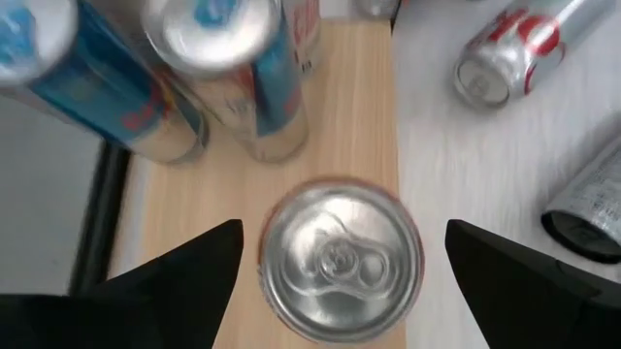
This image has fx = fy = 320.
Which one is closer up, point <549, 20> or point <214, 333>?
Measured from the camera, the closer of point <549, 20> and point <214, 333> is point <214, 333>.
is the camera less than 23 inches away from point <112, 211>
yes
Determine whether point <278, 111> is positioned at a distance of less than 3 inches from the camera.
no
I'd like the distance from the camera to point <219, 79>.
The range from the camera to point <219, 79> is 4.5 inches.
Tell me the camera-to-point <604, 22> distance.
In this image, the depth of point <604, 22> is roughly 11.7 inches.
